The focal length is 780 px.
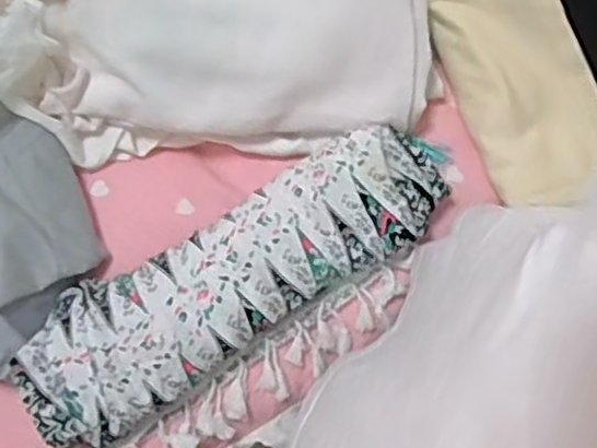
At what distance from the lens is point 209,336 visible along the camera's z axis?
536 millimetres

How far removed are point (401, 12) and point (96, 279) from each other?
297mm

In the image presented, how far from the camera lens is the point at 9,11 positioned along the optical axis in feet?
1.78

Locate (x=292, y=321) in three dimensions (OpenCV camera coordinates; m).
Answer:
(-0.005, 0.073, 0.587)

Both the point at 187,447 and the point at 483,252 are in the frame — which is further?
the point at 187,447

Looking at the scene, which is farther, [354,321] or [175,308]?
[354,321]

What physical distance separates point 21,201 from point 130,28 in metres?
0.15

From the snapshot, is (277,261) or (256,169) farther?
(256,169)

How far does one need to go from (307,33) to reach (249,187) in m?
0.13

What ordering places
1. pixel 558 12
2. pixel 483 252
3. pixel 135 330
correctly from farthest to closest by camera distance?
1. pixel 558 12
2. pixel 135 330
3. pixel 483 252

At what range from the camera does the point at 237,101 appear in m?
0.57

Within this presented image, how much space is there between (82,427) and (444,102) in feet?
1.20

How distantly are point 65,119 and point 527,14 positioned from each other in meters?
0.36

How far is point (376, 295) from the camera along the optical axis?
58.8cm

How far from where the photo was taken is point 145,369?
0.52 meters

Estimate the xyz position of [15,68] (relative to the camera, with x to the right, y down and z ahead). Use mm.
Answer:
(-195, -107, 525)

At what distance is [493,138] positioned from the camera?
1.980 feet

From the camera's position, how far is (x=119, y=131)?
605 mm

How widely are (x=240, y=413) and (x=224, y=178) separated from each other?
0.18 meters

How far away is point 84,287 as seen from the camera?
551mm

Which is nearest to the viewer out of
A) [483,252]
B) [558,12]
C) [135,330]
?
[483,252]

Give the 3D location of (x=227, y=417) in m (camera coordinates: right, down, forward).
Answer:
(-0.052, 0.143, 0.577)

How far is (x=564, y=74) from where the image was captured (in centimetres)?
59.0
